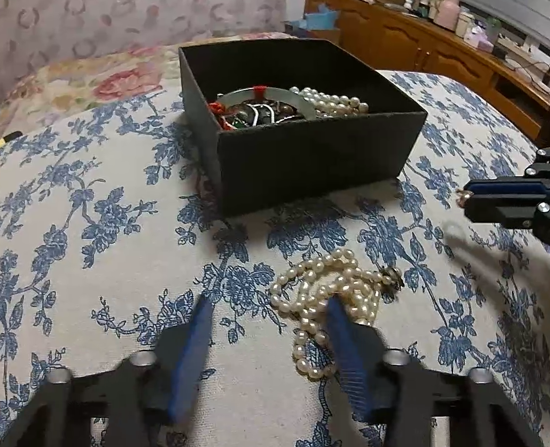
Camera distance of pixel (44, 333)? I need it in cm. Roughly is fine.
Answer: The camera is 11 cm from pixel (44, 333).
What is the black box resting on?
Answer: The black box is on a white fabric surface with a blue floral pattern.
Does pixel (462, 70) or the open black cardboard box at (309, 150) sit farther from the camera?
Answer: It would be pixel (462, 70).
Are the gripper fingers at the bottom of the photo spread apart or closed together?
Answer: Spread apart
Using depth, how far is the spot at (78, 213) from the open black cardboard box at (309, 150)? I need it in cm. Roughly is fine.
Answer: About 14 cm apart.
camera to the spot at (78, 213) distance pls
I need it in cm. Roughly is fine.
Answer: The spot at (78, 213) sits about 15 cm away.
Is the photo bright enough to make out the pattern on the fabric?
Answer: Yes, clearly visible
